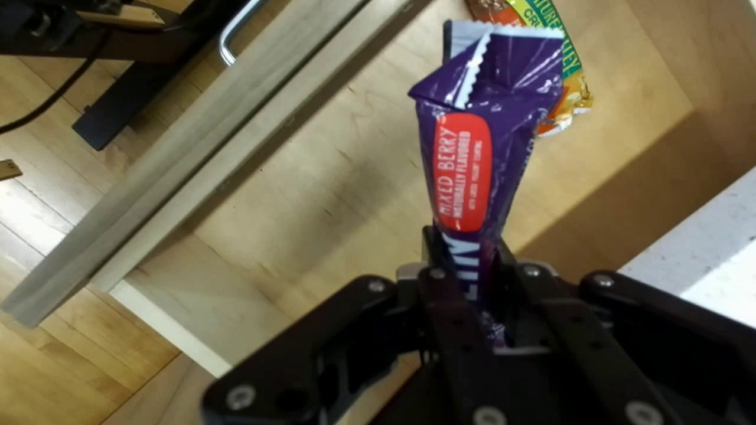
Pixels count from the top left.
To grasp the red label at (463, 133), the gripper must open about 1.6 centimeters.
